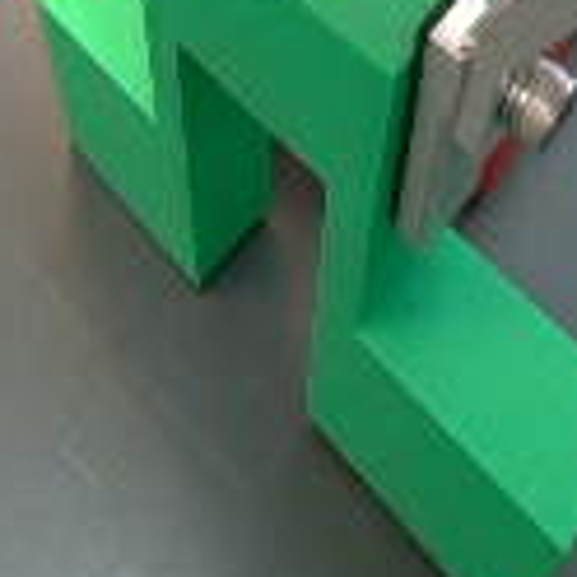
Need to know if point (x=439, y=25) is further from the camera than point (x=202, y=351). Nope.
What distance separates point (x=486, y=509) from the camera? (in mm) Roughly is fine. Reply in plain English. The camera is 152 mm from point (x=486, y=509).
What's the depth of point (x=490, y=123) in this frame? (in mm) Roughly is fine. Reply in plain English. About 113 mm.
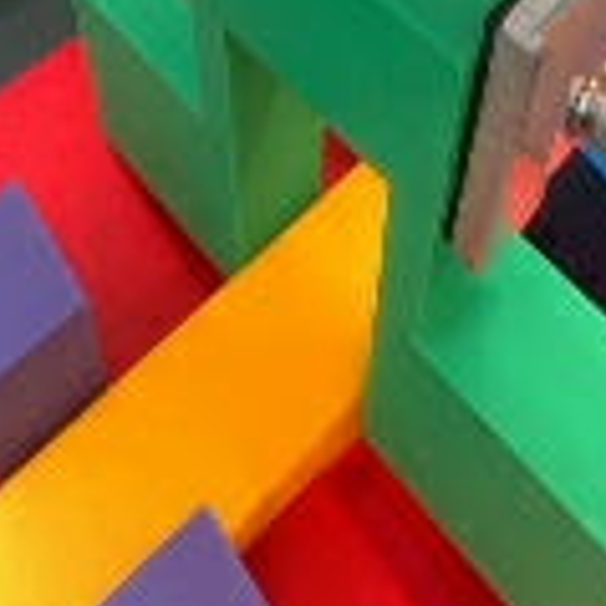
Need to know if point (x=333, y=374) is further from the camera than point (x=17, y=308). Yep.
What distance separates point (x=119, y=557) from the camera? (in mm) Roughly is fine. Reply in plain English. The camera is 171 mm from point (x=119, y=557).
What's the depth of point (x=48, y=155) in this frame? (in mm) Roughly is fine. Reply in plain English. About 243 mm.
